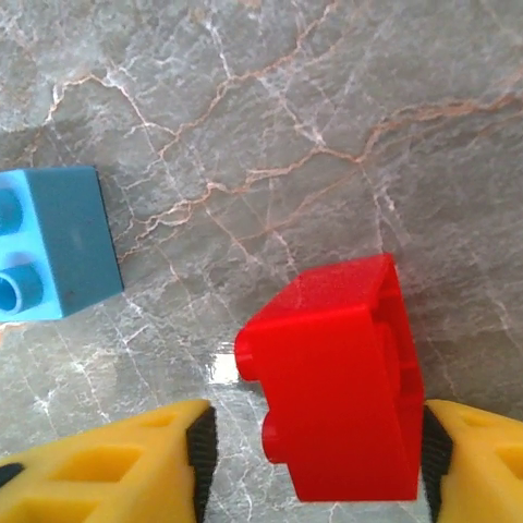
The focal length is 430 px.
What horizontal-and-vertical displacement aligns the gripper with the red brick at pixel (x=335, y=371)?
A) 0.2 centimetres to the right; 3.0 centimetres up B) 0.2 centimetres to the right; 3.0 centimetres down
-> A
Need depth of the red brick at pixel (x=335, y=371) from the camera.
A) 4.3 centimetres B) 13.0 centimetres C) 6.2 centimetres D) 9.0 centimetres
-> C
